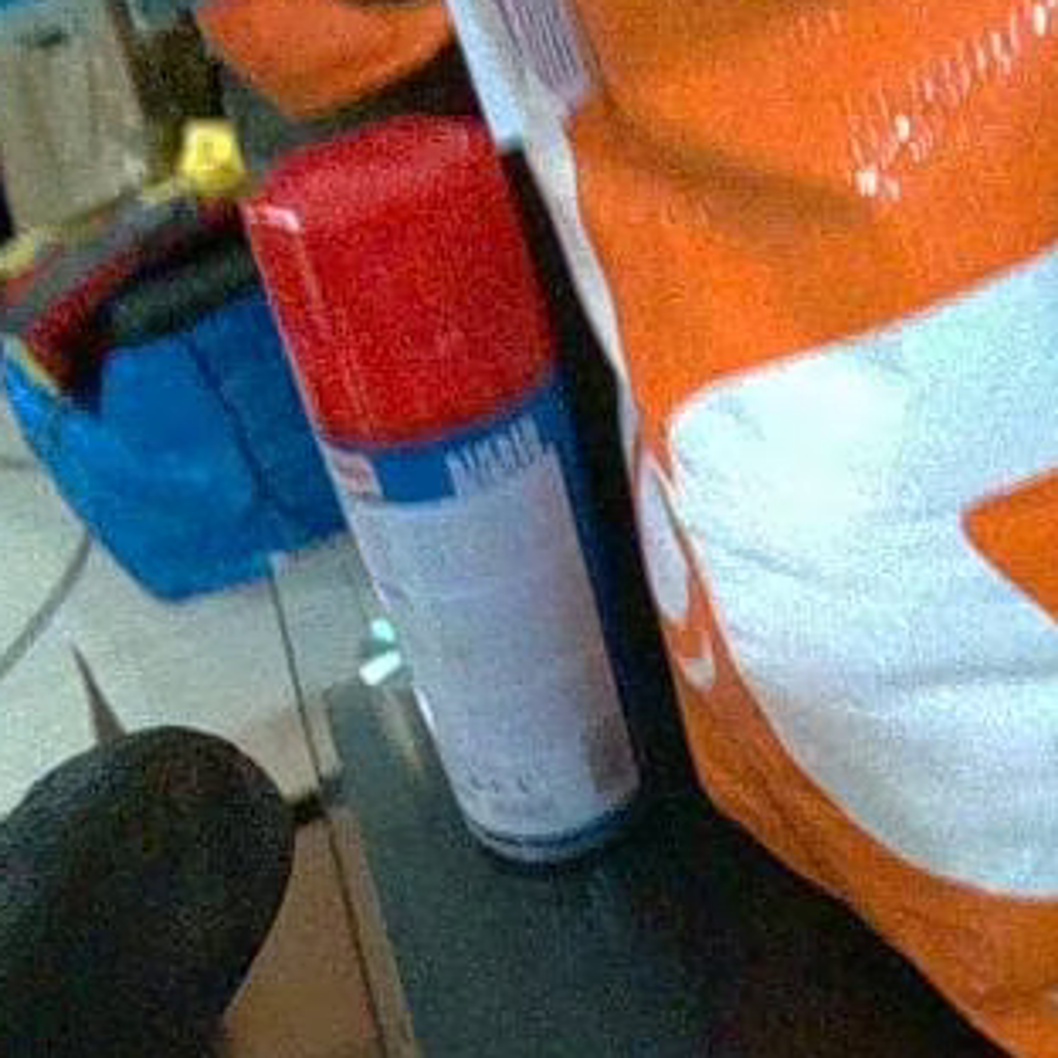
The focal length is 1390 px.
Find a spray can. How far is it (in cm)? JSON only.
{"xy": [384, 235], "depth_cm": 28.9}
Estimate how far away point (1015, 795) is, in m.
0.250
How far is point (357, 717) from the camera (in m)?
0.497
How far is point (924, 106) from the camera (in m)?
0.184
